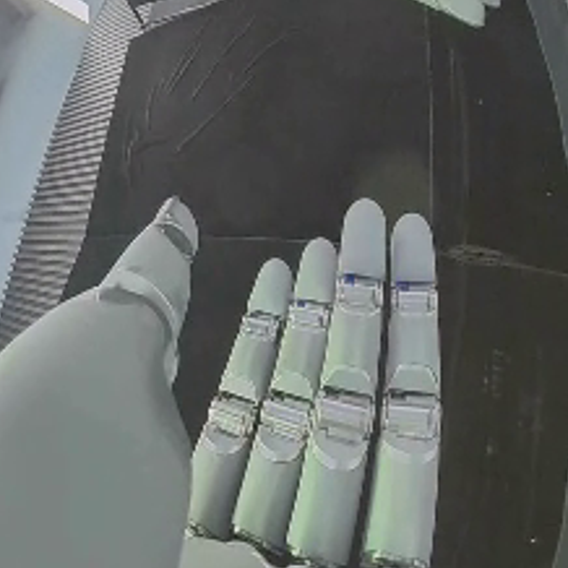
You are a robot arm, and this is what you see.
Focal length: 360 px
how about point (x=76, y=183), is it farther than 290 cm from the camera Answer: No.
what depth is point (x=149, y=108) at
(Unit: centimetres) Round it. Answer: About 110 cm from the camera.
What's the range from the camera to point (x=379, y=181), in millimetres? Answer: About 788 mm from the camera.
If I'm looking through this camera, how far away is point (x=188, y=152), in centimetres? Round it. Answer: Maybe 99 cm.
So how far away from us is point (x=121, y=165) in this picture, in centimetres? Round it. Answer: I'd estimate 108 cm.
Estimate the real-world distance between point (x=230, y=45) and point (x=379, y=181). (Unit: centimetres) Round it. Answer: Around 63 cm, point to point.
